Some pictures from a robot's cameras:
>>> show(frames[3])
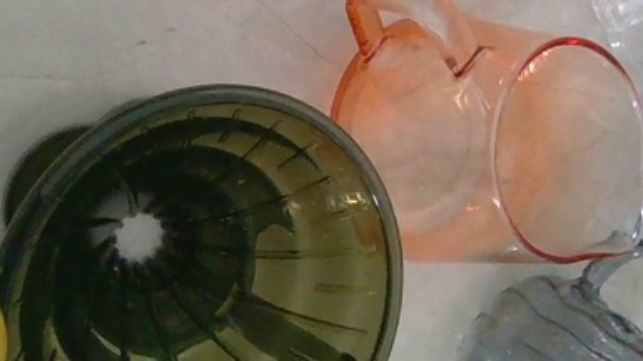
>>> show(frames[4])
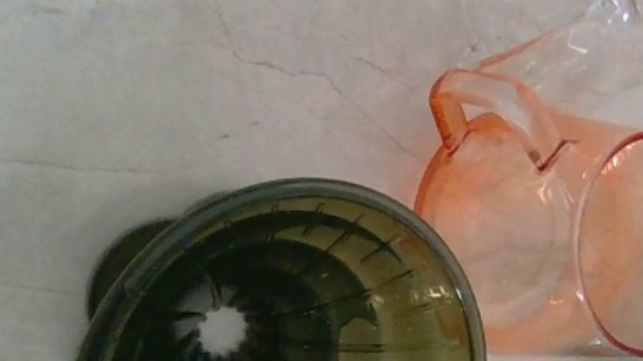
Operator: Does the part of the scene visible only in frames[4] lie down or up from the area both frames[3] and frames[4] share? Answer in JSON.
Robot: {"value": "up"}
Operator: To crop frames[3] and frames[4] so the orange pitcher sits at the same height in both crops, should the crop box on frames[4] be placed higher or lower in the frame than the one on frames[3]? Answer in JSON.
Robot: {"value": "lower"}
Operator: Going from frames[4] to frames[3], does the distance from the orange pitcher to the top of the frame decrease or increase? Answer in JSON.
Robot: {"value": "decrease"}
